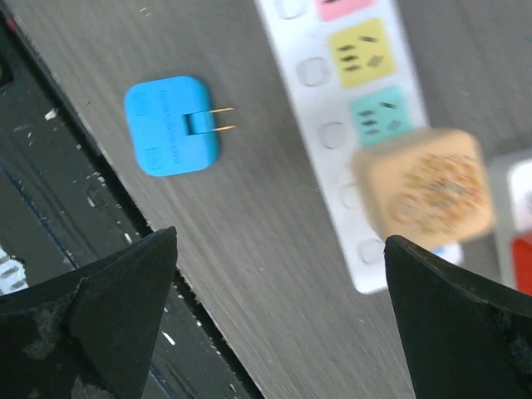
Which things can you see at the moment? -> I can see a blue plug, a white power strip with coloured squares, a tan adapter, part of another white item with red on it, a grey wood-look surface and my two dark gripper fingers.
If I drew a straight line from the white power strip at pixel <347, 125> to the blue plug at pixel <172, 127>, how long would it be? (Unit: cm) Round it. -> Close to 12 centimeters.
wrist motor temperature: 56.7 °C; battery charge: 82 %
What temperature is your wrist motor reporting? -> My wrist motor is reporting 56.7 °C.
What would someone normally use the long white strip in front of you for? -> It is normally used to plug several electrical devices into one power source.
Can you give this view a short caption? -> Gripper above plugs on a grey tabletop
